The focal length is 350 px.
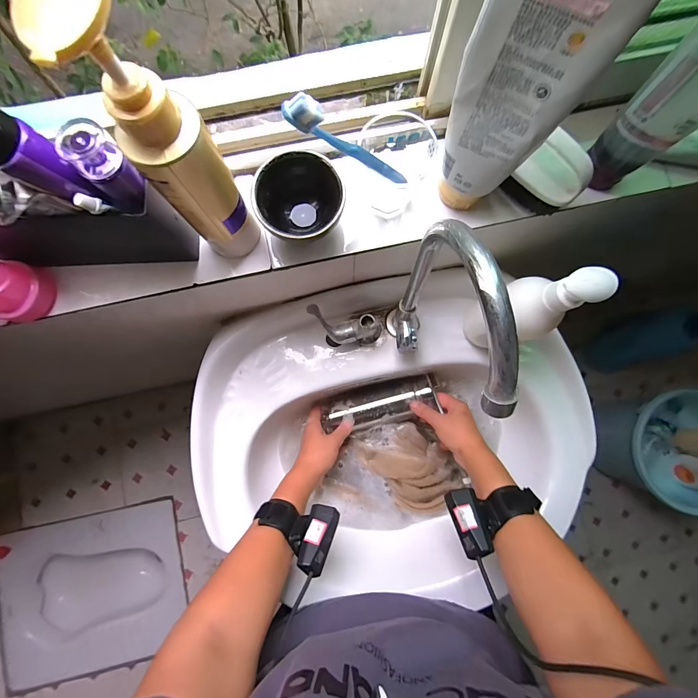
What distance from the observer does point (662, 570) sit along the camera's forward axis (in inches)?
47.39

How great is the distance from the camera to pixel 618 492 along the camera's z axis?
124.5cm

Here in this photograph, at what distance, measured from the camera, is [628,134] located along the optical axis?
1.060 feet

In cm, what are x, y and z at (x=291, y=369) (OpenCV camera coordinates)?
(-8.6, 3.0, 51.5)

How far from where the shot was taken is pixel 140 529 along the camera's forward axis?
1084 mm

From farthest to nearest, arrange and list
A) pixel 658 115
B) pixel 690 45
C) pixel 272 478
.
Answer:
pixel 272 478 > pixel 658 115 > pixel 690 45

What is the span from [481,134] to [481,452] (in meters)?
0.35

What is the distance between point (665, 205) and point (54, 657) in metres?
2.38

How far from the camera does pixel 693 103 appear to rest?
0.28 m

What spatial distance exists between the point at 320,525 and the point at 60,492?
1.04 metres

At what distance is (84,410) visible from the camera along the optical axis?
1049 millimetres

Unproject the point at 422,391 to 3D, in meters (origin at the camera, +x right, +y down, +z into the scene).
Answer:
(0.116, 0.066, 0.551)

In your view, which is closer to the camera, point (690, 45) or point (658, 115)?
point (690, 45)

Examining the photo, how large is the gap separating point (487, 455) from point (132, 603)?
1.28 m

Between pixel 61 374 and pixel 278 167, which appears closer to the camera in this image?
pixel 278 167

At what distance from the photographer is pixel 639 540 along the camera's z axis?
122.2cm

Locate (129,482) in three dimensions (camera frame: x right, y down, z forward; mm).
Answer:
(-654, 397, 1037)

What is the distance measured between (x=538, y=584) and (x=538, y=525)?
55 millimetres

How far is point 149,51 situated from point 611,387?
2395 millimetres

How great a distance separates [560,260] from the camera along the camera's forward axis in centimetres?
152.6

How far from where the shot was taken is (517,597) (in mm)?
348

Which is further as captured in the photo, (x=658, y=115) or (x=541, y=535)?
(x=541, y=535)

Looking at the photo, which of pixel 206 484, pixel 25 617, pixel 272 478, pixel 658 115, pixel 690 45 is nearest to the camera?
pixel 690 45
